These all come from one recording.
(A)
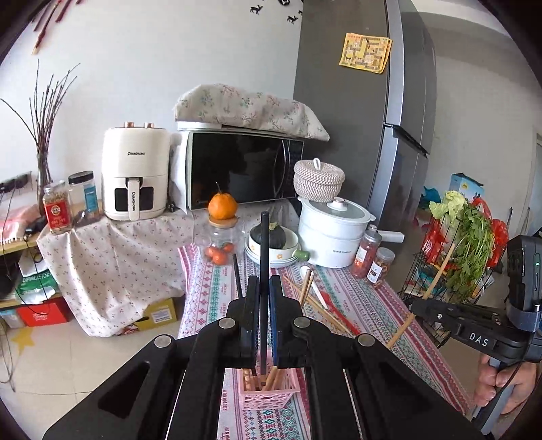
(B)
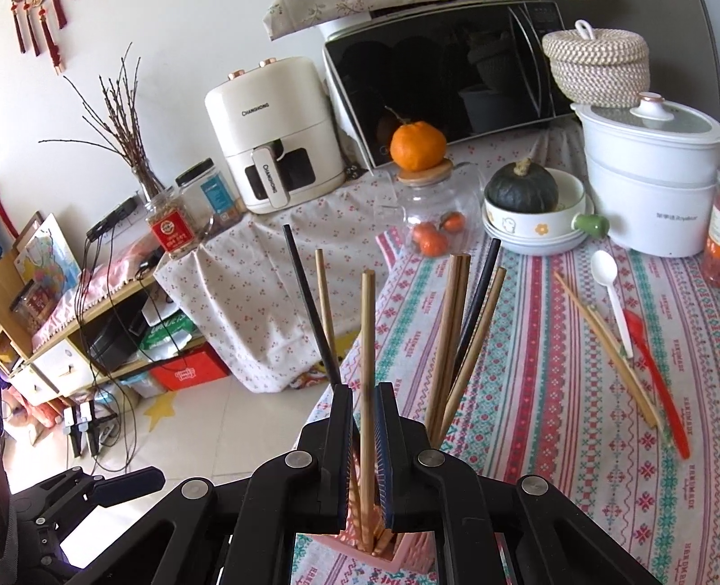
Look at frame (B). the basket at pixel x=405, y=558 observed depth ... 14.1cm.
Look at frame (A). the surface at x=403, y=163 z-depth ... 74.0cm.
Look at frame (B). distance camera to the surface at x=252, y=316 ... 72.2cm.
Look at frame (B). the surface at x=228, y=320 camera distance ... 70.3cm.
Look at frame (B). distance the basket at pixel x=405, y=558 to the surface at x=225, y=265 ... 66.3cm.
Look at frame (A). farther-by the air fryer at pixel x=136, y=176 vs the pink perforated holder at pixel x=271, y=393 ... 31.6cm.
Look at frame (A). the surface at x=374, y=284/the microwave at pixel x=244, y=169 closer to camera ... The surface at x=374, y=284.
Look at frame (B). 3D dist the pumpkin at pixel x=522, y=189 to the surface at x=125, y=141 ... 93.6cm.
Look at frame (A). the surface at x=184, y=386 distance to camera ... 4.6cm.
